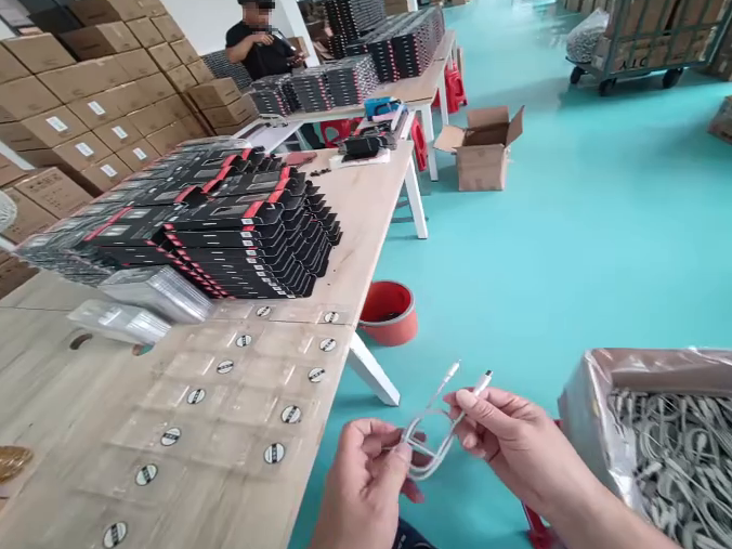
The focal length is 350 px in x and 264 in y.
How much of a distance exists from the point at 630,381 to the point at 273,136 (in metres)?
2.314

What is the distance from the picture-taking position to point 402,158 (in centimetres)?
134.4

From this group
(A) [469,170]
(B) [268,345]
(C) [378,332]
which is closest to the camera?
(B) [268,345]

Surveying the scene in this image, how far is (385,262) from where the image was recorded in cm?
186.0

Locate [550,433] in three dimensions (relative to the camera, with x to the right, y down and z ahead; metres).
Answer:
(0.156, 0.174, 0.304)

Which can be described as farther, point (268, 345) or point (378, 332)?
point (378, 332)

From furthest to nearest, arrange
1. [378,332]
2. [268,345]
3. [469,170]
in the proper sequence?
[469,170], [378,332], [268,345]

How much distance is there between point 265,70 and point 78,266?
234.7 centimetres

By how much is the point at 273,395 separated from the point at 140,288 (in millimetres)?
430

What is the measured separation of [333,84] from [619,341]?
2.281 m

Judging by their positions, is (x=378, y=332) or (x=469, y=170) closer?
(x=378, y=332)

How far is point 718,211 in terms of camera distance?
5.635 feet

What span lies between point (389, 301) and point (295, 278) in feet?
2.206

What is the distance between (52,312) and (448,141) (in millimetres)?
2171

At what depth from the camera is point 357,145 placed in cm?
142.7

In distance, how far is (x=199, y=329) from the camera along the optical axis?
35.30 inches

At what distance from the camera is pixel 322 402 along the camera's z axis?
68.5 cm

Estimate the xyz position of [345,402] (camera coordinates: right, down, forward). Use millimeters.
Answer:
(-60, 530, 1168)

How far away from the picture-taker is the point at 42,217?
7.589 feet

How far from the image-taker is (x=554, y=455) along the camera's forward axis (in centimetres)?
28.6

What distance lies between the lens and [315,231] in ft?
2.906

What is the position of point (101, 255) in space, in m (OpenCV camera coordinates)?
(-0.636, -0.068, 0.862)

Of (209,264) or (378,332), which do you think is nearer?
(209,264)
